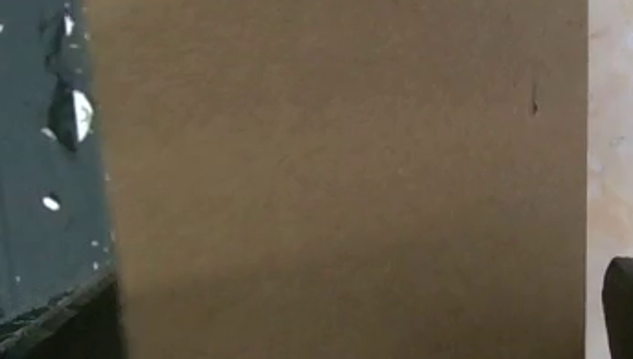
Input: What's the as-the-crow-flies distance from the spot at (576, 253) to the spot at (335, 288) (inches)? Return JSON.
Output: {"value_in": 1.4}
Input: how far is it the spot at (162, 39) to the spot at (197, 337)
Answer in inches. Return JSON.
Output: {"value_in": 1.5}
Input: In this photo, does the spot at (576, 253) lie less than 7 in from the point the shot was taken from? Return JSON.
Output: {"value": true}
